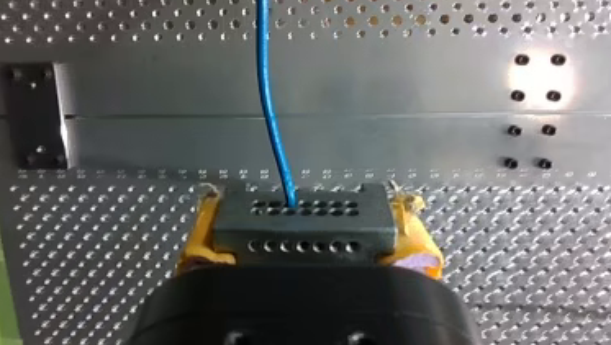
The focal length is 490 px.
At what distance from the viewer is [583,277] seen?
0.488 meters

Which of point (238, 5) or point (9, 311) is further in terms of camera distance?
point (9, 311)

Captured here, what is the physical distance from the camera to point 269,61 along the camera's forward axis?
1.499 ft

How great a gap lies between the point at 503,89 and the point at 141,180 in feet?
1.163

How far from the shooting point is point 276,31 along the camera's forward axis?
0.449 meters

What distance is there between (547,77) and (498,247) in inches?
6.52

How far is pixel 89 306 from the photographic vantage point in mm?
530

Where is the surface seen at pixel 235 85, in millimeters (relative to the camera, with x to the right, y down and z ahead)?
(-66, -81, 464)

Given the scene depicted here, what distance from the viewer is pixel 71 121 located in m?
0.486

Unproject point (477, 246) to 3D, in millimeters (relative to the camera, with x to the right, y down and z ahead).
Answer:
(170, 73, 485)

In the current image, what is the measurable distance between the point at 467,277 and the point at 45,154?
43.9cm

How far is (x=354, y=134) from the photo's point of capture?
467 millimetres

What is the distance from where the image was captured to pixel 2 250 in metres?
0.524

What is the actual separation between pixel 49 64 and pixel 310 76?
0.246 m

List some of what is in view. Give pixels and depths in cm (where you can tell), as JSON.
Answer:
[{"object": "blue cable", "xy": [267, 97]}, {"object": "dark grey connector", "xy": [302, 226], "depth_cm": 11.2}]

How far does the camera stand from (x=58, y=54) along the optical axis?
469 millimetres
